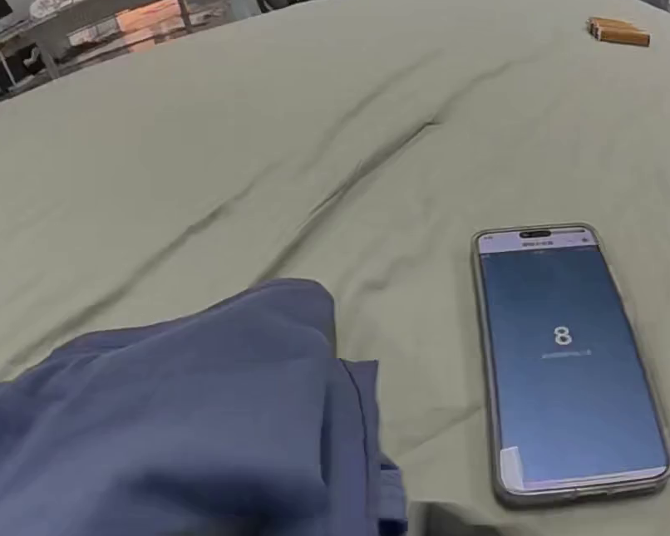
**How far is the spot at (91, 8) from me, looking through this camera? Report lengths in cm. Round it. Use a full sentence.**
In this image, the depth of the spot at (91, 8) is roughly 177 cm.

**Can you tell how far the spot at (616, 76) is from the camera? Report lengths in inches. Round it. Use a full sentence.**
Looking through the camera, the spot at (616, 76) is about 17 in away.

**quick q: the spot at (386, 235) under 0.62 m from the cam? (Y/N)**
Y

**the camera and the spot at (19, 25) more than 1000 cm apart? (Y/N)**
N

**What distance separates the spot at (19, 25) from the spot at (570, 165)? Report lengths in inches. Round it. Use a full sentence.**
The estimated distance from the spot at (570, 165) to the spot at (19, 25) is 276 in.

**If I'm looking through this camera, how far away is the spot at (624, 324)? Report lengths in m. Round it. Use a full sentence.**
Relative to the camera, the spot at (624, 324) sits at a depth of 0.20 m.

